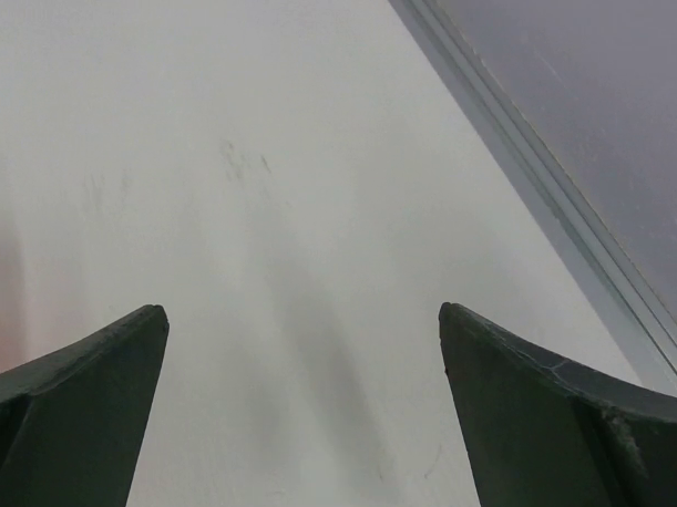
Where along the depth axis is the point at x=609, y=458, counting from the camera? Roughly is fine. Its depth is about 7 centimetres.
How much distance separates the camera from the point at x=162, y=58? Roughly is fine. I'd estimate 35 centimetres.
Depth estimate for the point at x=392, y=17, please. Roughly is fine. Its depth is about 39 centimetres.
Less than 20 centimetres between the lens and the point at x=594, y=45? no
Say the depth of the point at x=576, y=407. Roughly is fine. Estimated at 8 centimetres.
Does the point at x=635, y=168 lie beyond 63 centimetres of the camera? no
